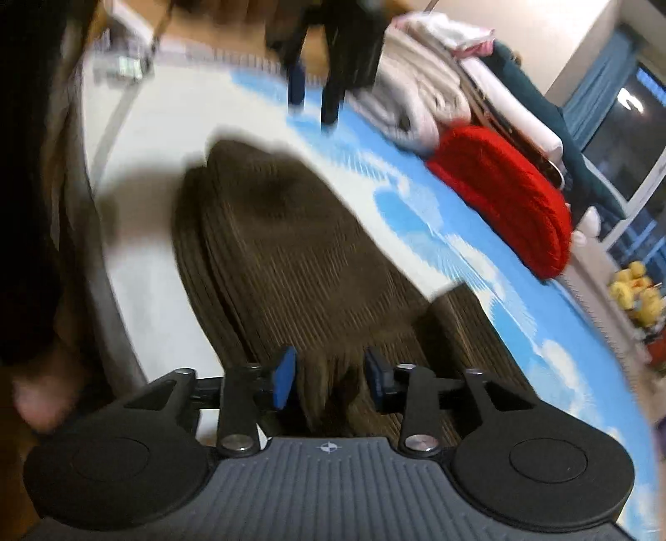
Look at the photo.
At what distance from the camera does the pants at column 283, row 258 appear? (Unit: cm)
Estimated at 26.8 centimetres.

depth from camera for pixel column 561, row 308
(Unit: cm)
Estimated at 80.0 centimetres.

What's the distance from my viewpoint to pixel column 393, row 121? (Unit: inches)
38.8 inches.

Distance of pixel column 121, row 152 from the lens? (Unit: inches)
Looks like 11.4 inches.

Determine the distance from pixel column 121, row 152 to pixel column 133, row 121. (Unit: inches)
It's about 4.3 inches.

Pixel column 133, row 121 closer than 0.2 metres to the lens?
No

